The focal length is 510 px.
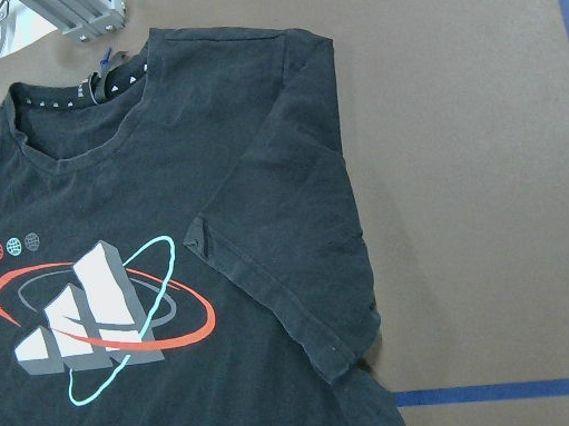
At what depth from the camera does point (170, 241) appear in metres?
0.439

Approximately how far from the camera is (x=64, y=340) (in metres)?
0.459

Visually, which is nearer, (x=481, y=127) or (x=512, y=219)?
(x=512, y=219)

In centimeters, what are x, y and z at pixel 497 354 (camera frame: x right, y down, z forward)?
(13.6, 9.0, 32.7)

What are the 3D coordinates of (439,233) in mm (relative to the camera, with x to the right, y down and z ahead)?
(108, 14, 359)

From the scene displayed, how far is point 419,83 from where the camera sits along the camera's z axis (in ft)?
1.282

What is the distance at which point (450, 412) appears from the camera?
0.329 metres

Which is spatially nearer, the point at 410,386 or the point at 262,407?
the point at 410,386

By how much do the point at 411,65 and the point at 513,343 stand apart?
0.702 ft

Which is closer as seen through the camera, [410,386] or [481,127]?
[410,386]

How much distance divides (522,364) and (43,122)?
0.484 metres

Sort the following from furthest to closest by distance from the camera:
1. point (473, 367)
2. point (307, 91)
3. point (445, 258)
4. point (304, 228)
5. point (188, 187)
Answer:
point (188, 187) > point (307, 91) > point (304, 228) > point (445, 258) > point (473, 367)

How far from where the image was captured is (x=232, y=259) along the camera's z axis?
0.406 meters

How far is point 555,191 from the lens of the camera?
337 mm

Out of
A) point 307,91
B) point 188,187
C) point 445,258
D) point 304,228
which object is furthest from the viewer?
point 188,187

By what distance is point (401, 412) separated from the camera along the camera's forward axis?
0.340 meters

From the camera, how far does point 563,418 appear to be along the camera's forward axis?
12.00 inches

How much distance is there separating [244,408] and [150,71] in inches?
12.22

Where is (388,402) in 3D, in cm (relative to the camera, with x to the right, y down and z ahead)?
(6.8, 12.5, 33.7)

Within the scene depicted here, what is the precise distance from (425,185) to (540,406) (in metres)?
0.160

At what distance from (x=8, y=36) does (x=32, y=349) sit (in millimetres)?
502

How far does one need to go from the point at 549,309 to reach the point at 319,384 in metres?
0.159

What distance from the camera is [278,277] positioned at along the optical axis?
0.376 metres
